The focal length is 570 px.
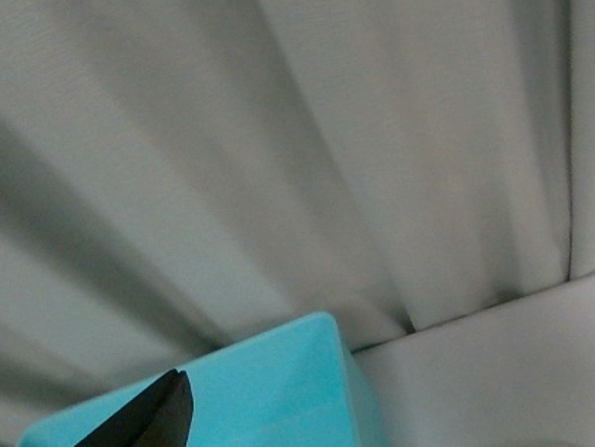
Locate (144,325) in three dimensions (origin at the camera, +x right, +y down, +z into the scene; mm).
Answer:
(-99, 67, 381)

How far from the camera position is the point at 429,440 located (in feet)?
1.268

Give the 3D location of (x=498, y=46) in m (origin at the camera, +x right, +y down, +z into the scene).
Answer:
(0.094, -0.083, 0.260)

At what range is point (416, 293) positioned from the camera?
404 mm

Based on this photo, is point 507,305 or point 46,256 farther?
point 507,305

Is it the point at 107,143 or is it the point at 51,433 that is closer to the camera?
the point at 107,143

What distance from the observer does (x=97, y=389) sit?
0.442 metres

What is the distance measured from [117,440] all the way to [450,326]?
0.390 metres

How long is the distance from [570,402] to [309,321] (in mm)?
186

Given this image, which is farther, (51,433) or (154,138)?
(51,433)

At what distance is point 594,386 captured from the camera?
362mm

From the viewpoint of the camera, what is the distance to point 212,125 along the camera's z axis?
284 millimetres

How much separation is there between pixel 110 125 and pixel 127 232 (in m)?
0.077

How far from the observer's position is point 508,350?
404 mm

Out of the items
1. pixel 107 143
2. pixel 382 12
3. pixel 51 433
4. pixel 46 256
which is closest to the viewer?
pixel 382 12

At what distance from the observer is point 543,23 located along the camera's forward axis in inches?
10.52

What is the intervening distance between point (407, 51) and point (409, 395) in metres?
0.264

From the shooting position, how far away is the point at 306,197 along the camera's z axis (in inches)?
13.27

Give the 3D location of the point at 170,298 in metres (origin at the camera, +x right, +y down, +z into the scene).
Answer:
(-0.083, 0.050, 0.382)

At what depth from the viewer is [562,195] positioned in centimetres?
35.4

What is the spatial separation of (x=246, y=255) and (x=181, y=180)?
0.070 meters

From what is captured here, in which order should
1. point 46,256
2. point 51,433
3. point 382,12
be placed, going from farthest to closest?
point 51,433 → point 46,256 → point 382,12

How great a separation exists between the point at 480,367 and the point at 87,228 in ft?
0.924
